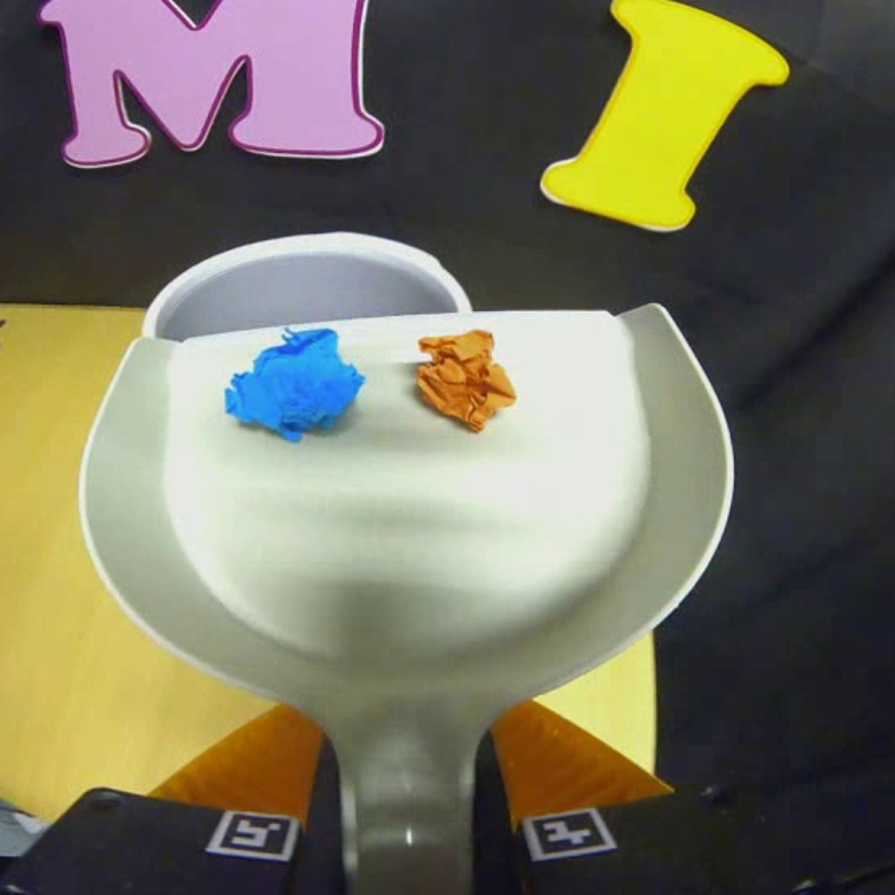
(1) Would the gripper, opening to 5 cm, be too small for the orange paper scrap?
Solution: no
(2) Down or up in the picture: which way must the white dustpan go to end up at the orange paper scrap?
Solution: up
